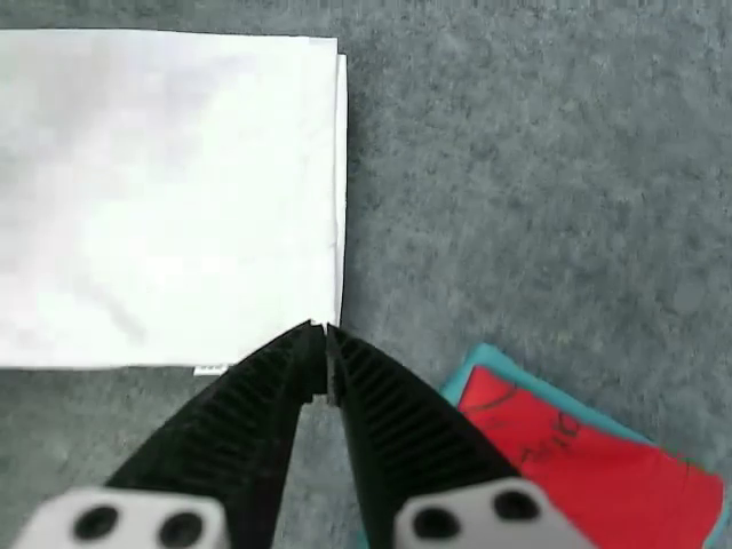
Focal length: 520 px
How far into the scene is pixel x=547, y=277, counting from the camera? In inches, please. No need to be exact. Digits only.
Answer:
11
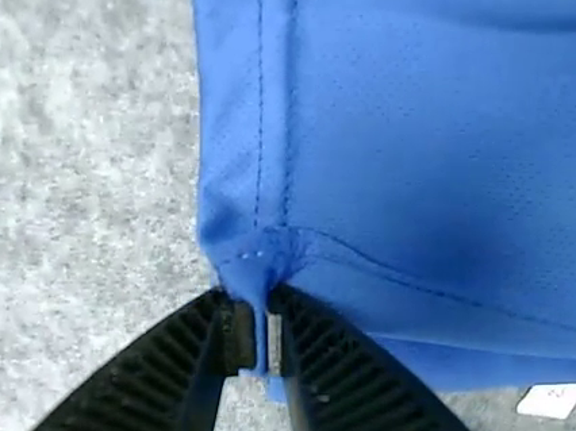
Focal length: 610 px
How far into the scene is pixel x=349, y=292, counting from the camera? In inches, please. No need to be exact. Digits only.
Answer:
5
